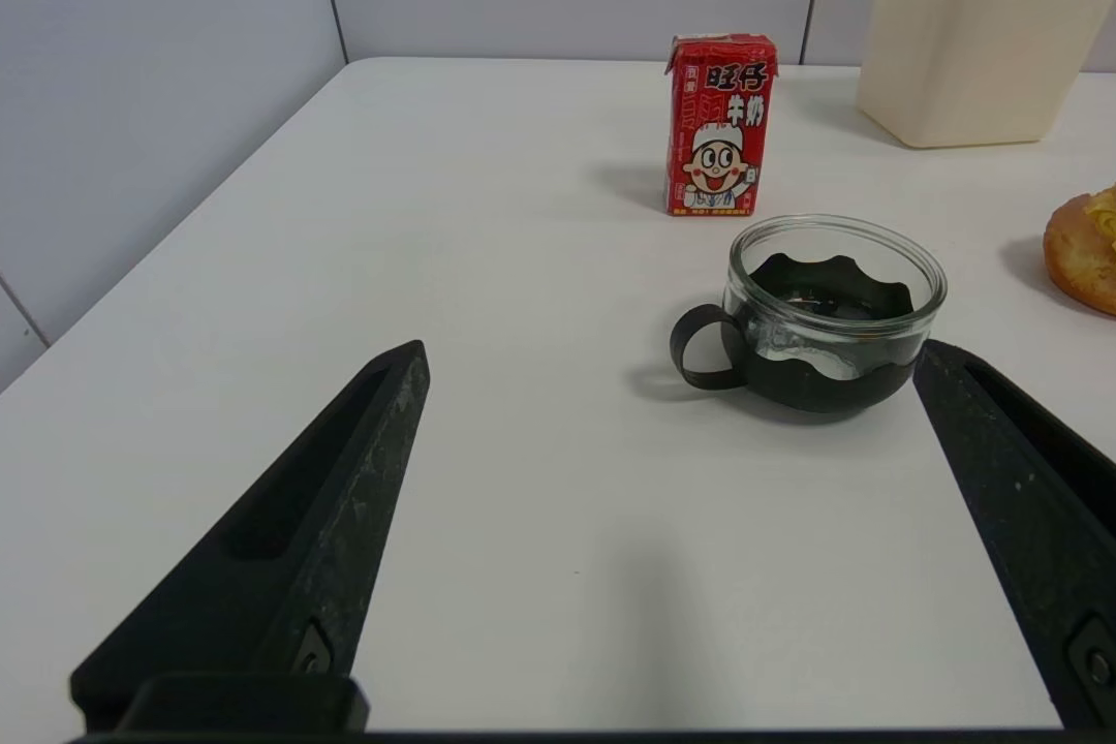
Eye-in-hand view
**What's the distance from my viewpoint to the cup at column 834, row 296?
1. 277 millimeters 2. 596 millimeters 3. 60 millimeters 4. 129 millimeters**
1

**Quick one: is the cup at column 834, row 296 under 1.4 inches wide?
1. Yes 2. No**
2

